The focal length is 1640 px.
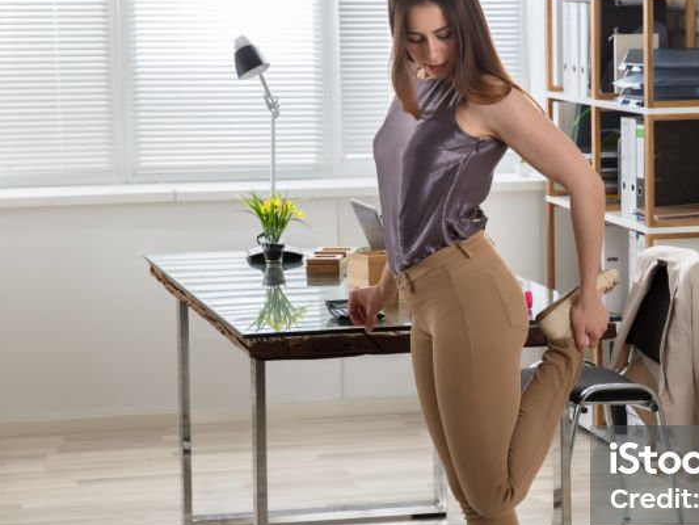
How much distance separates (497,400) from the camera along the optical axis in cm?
331

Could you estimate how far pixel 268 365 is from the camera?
20.1 feet

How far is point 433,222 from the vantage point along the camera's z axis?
3.29 metres

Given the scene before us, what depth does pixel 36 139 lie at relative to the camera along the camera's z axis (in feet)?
21.0

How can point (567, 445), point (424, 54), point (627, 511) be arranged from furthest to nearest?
1. point (627, 511)
2. point (567, 445)
3. point (424, 54)

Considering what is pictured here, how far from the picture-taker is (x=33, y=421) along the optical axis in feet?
20.4

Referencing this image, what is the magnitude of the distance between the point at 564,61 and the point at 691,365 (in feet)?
5.92

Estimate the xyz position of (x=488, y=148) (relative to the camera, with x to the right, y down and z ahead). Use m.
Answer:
(0.28, -0.23, 3.30)

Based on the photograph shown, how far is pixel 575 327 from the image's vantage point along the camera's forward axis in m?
3.31

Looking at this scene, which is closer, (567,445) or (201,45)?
(567,445)

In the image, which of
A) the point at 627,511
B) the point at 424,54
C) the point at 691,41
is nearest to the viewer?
the point at 424,54

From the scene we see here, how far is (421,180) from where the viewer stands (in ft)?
10.8

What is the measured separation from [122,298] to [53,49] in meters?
0.99

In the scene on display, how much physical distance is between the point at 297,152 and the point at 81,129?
85 centimetres

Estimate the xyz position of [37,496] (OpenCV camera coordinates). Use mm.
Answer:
(-1003, 754, 5327)

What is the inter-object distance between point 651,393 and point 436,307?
1448mm

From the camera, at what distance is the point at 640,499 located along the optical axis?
509 cm

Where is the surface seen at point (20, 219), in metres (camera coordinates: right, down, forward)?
(-1.21, -0.15, 6.12)

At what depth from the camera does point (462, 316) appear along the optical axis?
10.7 feet

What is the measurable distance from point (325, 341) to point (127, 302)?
256 centimetres

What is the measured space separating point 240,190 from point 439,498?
5.92 ft

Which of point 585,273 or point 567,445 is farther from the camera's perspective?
point 567,445

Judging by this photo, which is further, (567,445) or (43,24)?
(43,24)
